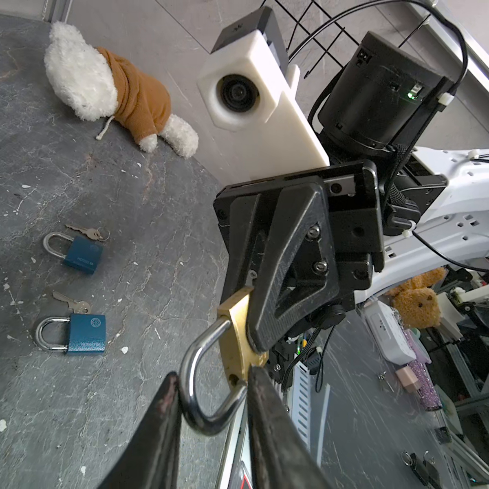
- Measured horizontally, which side edge of the photo is a longer distance from the thin silver key at (79, 306): right or left?
- Right.
- Which way, right or left, should you tell someone standing in front of the camera and facing it to turn so the padlock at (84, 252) is straight ahead?
- Right.
- Does the padlock lie within pixel columns width / 2 to width?
- No.
